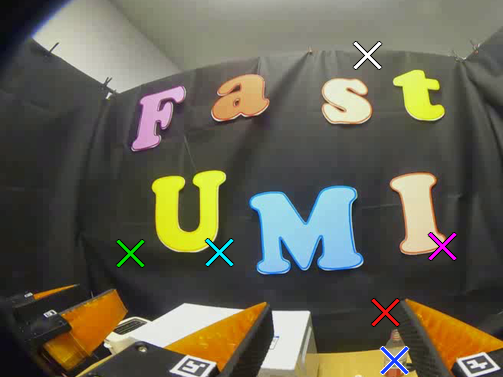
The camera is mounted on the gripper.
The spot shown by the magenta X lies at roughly 23 inches from the camera.
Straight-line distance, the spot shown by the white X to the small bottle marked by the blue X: 48 inches.
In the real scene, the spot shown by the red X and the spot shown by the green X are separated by 39 inches, point to point.
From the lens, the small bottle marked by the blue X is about 15 inches away.
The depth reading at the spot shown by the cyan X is 32 inches.
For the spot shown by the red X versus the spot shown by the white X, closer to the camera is the spot shown by the red X.
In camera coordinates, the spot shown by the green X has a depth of 36 inches.
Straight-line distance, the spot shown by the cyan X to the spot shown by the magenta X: 29 inches.
